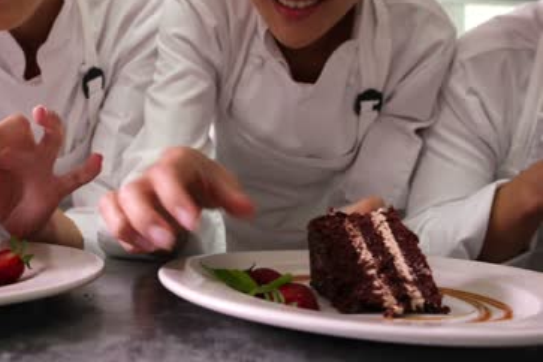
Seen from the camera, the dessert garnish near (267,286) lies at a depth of 90.8 centimetres.
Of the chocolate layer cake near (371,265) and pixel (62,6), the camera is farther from pixel (62,6).
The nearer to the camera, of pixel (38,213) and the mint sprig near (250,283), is the mint sprig near (250,283).
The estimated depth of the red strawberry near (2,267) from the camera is 93.4 centimetres.
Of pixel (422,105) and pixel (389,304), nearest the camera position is pixel (389,304).
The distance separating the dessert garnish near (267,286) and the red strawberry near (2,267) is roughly 19.1 centimetres.
